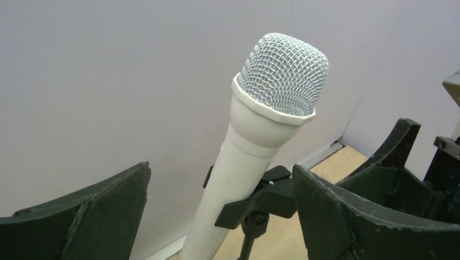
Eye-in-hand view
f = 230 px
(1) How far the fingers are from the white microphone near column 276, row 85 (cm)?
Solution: My estimate: 6.5 cm.
